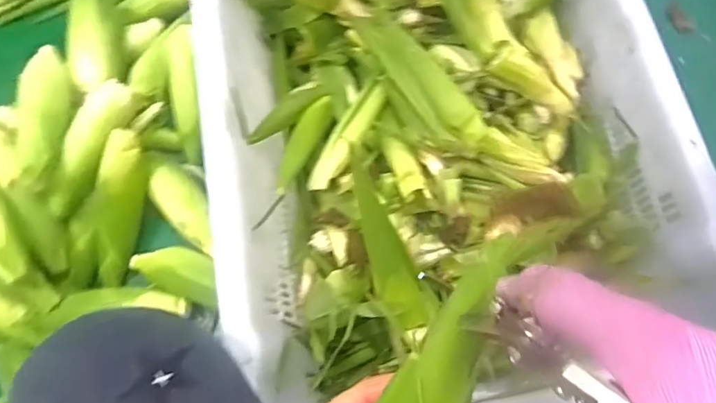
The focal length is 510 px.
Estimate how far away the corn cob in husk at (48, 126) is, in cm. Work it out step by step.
Edges: (44, 46), (44, 184)
True size ≈ 21.5 cm
Apparent size = 184 - 46 = 138 px
Distance = focal length · true size / apparent size = 510 · 21.5 / 138 = 79.5 cm
